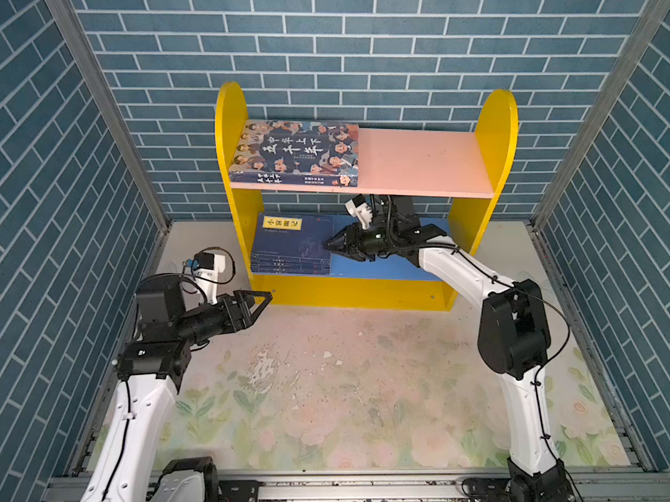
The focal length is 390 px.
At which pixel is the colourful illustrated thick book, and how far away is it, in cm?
(279, 152), 75.7 cm
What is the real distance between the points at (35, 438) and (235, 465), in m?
0.375
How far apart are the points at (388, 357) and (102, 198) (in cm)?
80.2
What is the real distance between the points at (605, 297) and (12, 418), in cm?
127.7
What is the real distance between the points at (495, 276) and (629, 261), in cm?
48.3
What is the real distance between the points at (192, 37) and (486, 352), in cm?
87.8
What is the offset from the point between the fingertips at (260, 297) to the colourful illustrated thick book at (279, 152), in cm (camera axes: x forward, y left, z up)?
-0.3, -3.6, 27.9
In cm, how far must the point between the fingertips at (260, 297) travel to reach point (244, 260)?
18.1
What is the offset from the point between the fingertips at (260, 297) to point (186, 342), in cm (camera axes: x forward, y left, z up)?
-16.4, 8.1, -5.1
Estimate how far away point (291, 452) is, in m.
0.815
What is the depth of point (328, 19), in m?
0.836
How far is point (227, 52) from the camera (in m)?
0.889
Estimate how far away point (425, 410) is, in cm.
86.9
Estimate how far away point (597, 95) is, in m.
0.965
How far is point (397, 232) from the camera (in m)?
0.795
